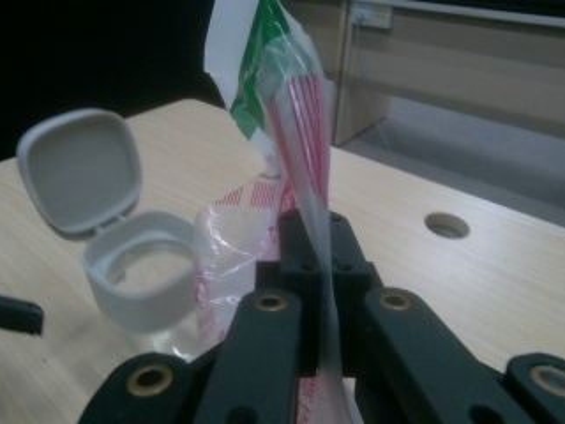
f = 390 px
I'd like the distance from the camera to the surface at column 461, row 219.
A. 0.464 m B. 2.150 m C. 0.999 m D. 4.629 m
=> A
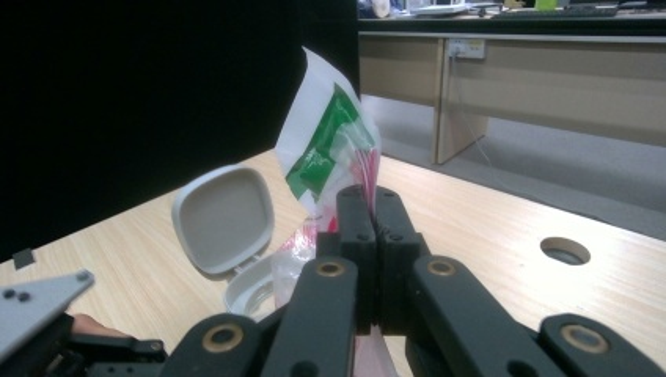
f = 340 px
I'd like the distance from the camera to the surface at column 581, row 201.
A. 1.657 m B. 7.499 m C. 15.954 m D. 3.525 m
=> A
